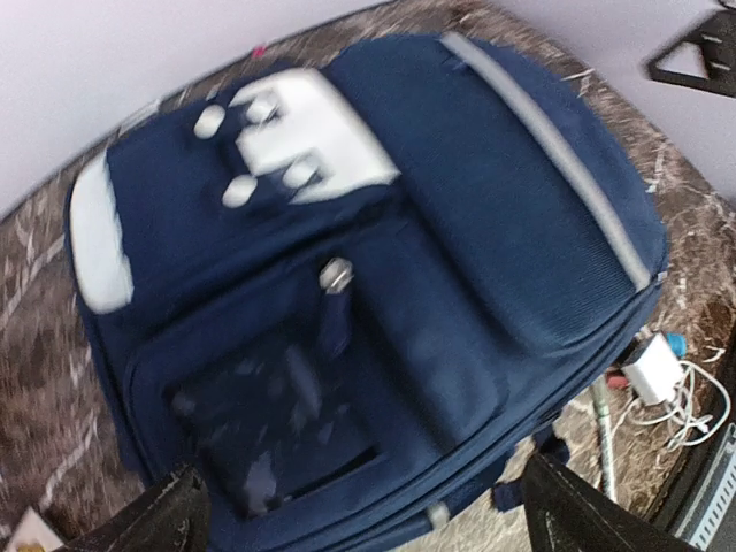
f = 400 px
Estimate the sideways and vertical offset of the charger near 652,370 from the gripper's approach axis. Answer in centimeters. 27.0 cm to the right; 10.9 cm down
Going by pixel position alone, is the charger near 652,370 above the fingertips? yes
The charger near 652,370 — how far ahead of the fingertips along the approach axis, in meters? 0.168 m
